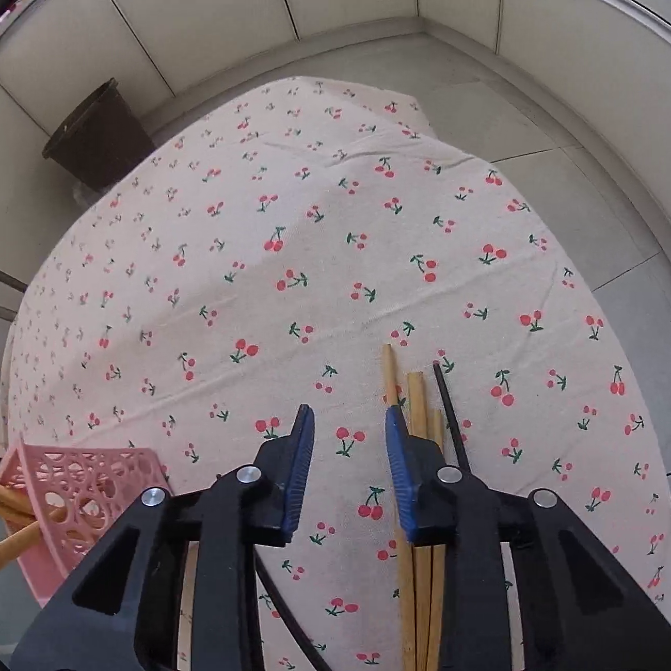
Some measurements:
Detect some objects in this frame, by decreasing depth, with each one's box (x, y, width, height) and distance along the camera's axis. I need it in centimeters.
- wooden utensil handle: [381, 343, 17, 63], 15.6 cm
- wooden utensil handle: [407, 372, 21, 66], 14.8 cm
- black chopstick: [433, 362, 38, 111], 13.9 cm
- wooden chopstick: [407, 372, 25, 299], 12.5 cm

